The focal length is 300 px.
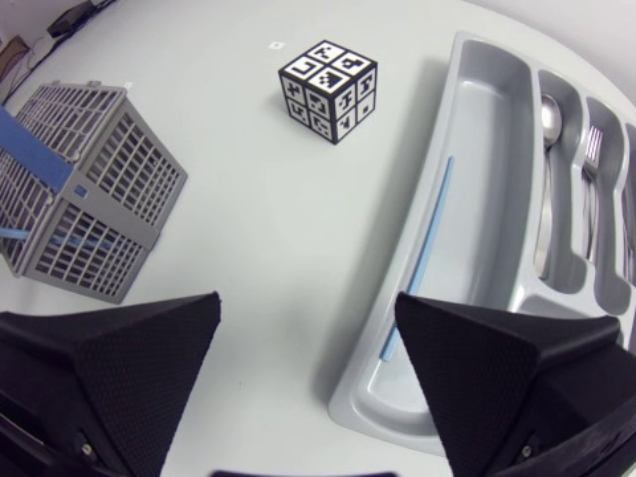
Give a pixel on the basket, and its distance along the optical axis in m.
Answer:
(100, 174), 0.159 m

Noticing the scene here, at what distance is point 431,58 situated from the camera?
293 mm

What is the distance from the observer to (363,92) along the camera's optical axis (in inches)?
9.19

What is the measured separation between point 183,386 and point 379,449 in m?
0.17

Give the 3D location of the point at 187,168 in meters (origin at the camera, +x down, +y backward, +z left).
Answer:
(-0.067, -0.271, 0.128)

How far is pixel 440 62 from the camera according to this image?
29.0 centimetres

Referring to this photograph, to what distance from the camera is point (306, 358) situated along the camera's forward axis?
0.20 meters

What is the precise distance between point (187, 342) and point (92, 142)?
149mm

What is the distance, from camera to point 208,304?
9.4 cm

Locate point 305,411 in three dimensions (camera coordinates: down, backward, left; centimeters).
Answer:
(12.4, -19.1, 0.8)

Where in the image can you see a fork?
[588, 147]

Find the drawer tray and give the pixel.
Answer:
[482, 147]

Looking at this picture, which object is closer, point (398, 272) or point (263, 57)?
point (398, 272)

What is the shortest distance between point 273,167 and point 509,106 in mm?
256

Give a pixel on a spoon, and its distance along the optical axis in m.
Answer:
[547,133], 0.228 m

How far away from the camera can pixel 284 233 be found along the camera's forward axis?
0.780 ft

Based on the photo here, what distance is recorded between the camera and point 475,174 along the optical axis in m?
0.24

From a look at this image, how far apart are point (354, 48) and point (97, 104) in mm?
286

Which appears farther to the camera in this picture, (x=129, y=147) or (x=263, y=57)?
(x=263, y=57)

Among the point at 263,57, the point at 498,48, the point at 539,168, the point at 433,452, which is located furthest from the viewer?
the point at 263,57

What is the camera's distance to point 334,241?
23.1 centimetres

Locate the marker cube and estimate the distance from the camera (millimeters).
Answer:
[330, 90], 208 millimeters
